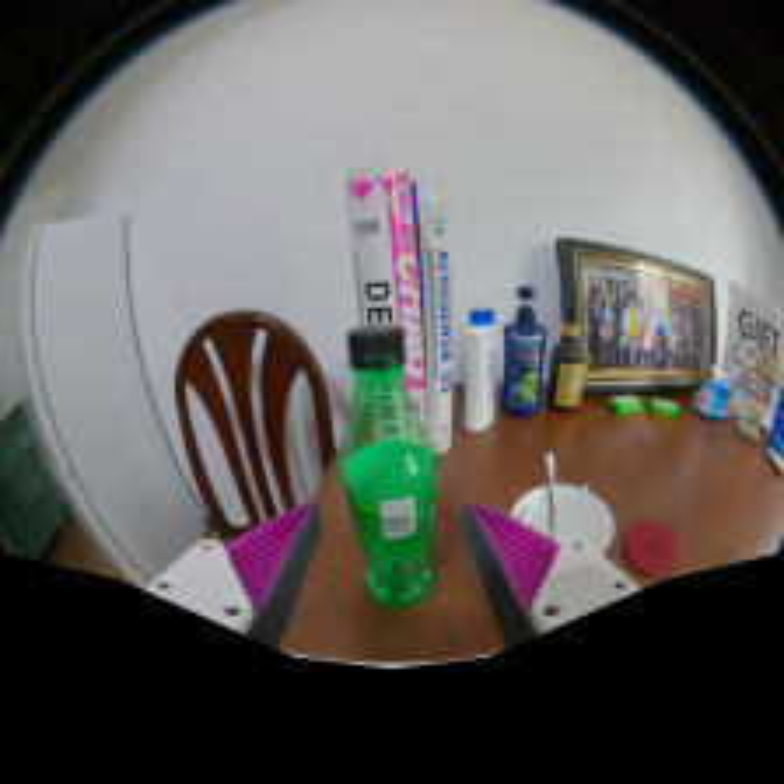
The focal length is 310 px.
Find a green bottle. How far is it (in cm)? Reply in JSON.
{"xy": [386, 460], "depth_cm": 16.5}
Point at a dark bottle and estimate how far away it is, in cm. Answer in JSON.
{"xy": [568, 362], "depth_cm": 50.7}
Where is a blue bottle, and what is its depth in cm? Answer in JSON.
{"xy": [523, 337], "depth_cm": 49.1}
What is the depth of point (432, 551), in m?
0.30
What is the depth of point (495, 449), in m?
0.47
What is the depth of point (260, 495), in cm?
71.5
